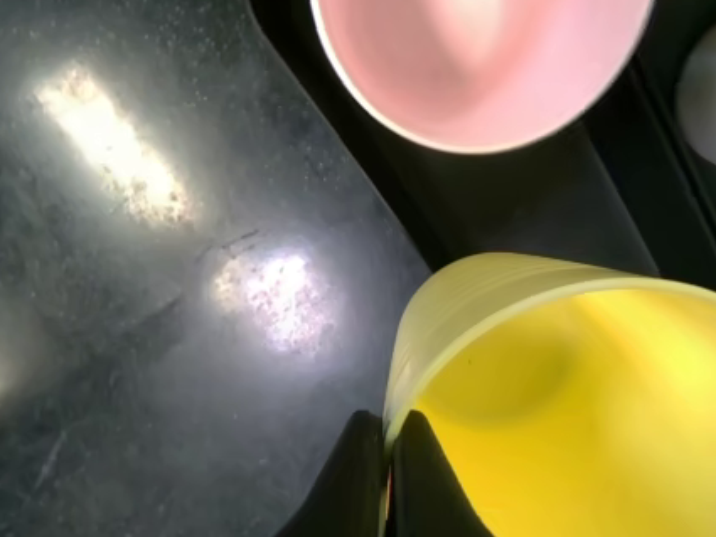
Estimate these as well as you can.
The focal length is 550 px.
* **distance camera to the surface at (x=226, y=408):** 0.250 metres
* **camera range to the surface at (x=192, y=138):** 0.210 metres
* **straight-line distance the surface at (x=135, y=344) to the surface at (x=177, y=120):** 0.098 metres
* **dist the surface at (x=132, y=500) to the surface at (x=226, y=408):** 0.072 metres
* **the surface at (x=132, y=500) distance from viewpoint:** 0.264 metres
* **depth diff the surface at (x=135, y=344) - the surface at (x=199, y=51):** 0.037 metres
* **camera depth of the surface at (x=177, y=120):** 0.208 metres
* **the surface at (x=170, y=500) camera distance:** 0.266 metres
